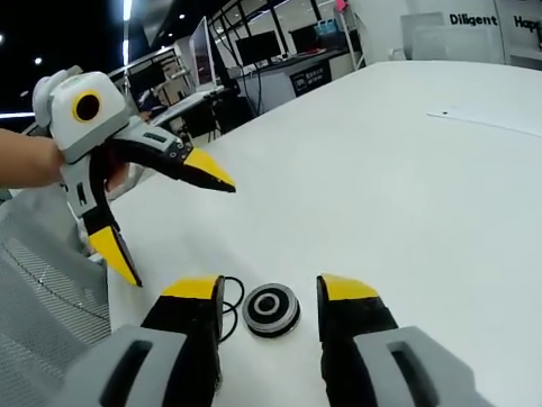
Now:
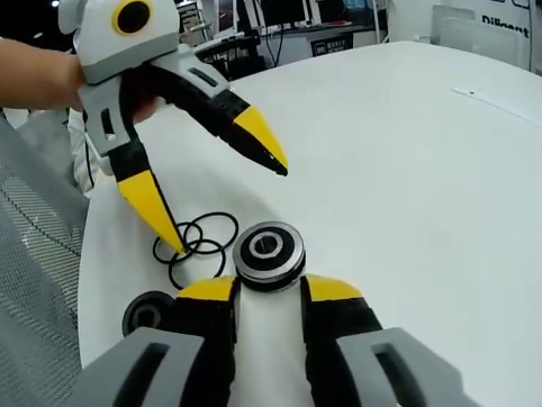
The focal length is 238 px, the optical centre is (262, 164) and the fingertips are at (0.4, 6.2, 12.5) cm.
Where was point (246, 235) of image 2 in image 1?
[251, 297]
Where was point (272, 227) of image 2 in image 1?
[271, 288]
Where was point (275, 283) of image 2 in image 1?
[277, 332]
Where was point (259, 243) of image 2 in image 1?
[261, 303]
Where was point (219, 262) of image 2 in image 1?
[233, 319]
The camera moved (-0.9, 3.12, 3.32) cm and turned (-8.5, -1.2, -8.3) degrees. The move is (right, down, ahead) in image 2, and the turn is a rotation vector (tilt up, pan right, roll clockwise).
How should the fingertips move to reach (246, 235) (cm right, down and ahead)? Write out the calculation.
In image 1: (251, 297)
Lens distortion: too large to triangulate
Depth ≈ 14.0 cm
Right of the camera = (x - centre x) * depth / focal length = (246 - 262) * 14.0 / 238 = -0.9 cm
Down from the camera = (y - centre y) * depth / focal length = (235 - 164) * 14.0 / 238 = 4.2 cm
Offset = (right, down, depth) - fingertips = (-0.9, 4.2, 14.0) - (0.4, 6.2, 12.5) = (-1.3, -2.0, 1.5) cm
Between the fingers? no
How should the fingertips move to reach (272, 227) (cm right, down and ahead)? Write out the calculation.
In image 1: (271, 288)
Lens distortion: too large to triangulate
Depth ≈ 14.0 cm
Right of the camera = (x - centre x) * depth / focal length = (272 - 262) * 14.0 / 238 = 0.6 cm
Down from the camera = (y - centre y) * depth / focal length = (227 - 164) * 14.0 / 238 = 3.7 cm
Offset = (right, down, depth) - fingertips = (0.6, 3.7, 14.0) - (0.4, 6.2, 12.5) = (0.2, -2.5, 1.5) cm
Between the fingers? no
